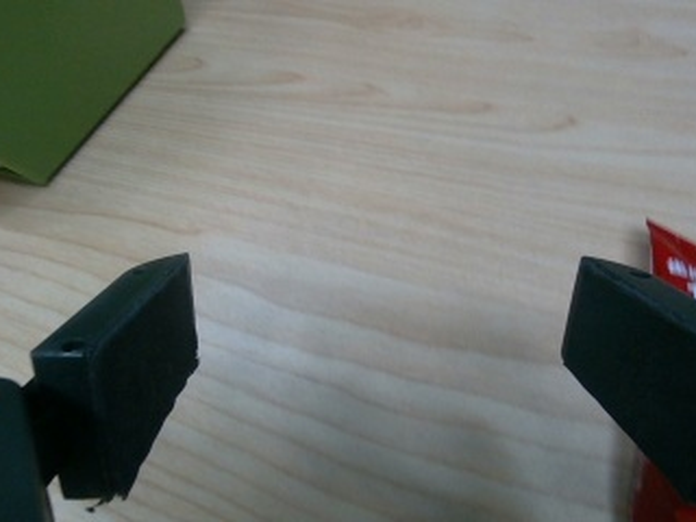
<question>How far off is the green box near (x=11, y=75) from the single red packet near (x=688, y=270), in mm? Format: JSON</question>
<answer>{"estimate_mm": 213}</answer>
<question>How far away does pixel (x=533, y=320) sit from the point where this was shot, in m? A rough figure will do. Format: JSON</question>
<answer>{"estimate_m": 0.14}</answer>
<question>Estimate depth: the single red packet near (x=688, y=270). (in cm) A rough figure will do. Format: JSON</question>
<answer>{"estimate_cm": 13}</answer>
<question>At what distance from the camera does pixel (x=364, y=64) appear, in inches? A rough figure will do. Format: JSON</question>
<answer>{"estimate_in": 9}</answer>
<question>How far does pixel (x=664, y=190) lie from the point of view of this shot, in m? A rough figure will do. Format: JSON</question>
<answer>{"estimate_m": 0.17}</answer>
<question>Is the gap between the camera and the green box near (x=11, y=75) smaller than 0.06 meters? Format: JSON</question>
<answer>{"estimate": false}</answer>
